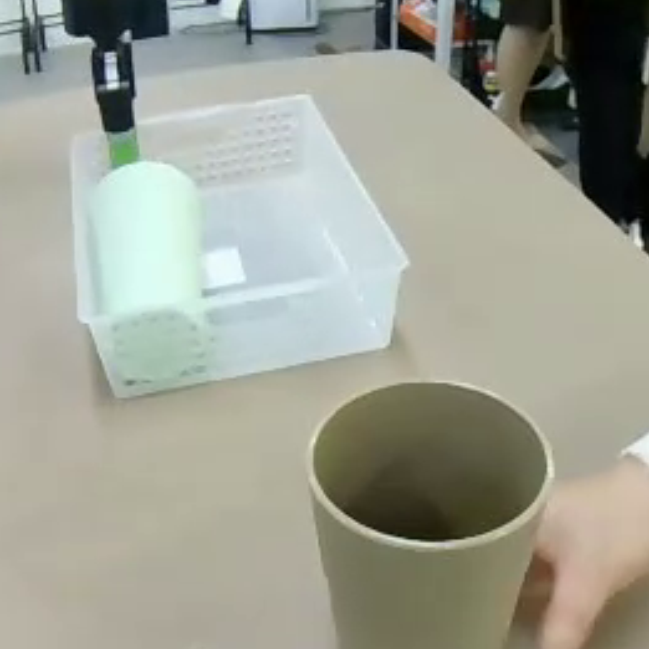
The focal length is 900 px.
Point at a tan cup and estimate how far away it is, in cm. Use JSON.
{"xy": [431, 471], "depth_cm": 36.6}
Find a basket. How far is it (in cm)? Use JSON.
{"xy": [302, 197], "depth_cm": 80.0}
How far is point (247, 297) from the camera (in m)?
0.545
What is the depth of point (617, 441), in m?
0.567
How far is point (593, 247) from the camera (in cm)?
75.2
